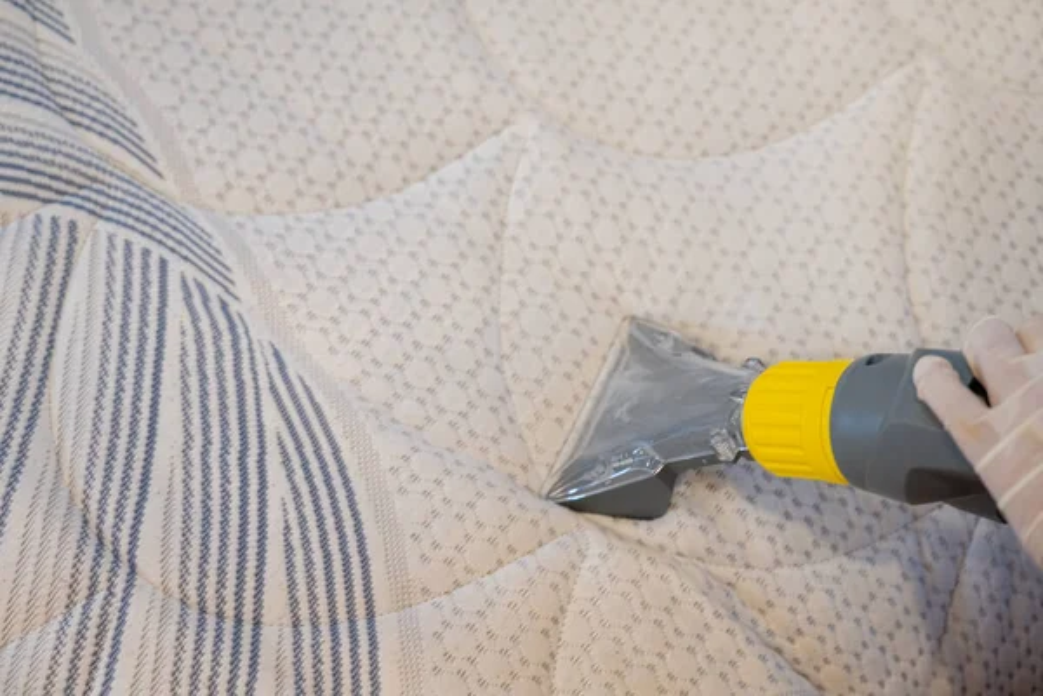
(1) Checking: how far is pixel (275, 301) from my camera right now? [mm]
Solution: I'd estimate 677 mm.
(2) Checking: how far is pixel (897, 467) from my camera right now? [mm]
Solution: I'd estimate 569 mm.
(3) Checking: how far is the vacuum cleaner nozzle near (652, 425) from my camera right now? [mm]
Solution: I'd estimate 672 mm.
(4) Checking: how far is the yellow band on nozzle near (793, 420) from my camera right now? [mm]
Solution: I'd estimate 605 mm.
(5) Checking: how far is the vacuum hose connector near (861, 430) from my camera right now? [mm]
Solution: I'd estimate 577 mm.
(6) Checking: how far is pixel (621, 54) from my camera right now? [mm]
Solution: I'd estimate 788 mm.
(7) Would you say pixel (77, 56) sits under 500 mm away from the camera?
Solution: No
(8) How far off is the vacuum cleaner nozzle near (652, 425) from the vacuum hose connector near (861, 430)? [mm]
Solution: It's about 120 mm.
